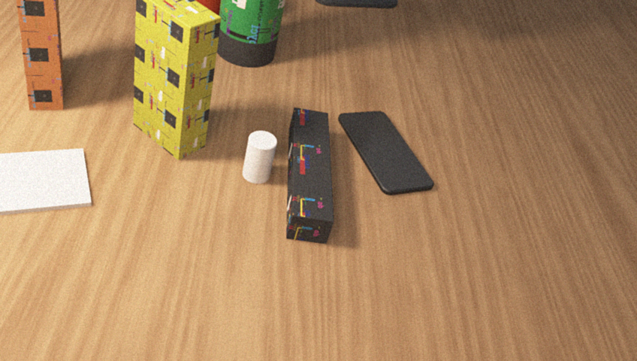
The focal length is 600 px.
The distance between the lens and the phone located at column 385, row 153 is 30.8 in.
The depth at the cylinder located at column 259, row 156 is 26.4 in.
The camera sees the box located at column 309, row 177 at a depth of 26.3 in.
From the camera's viewpoint, the farther of the surface at column 349, row 44 and the surface at column 200, row 25 is the surface at column 349, row 44.
The z-distance from the camera to the surface at column 104, row 168 is 26.1 in.
The distance from the surface at column 424, row 101 to the cylinder located at column 259, row 156 is 13.5 in.
In camera coordinates, the surface at column 275, row 141 has a depth of 26.6 in.
Measured in 3D, the distance from the box located at column 309, row 177 to the phone located at column 385, row 153 is 6.0 in.
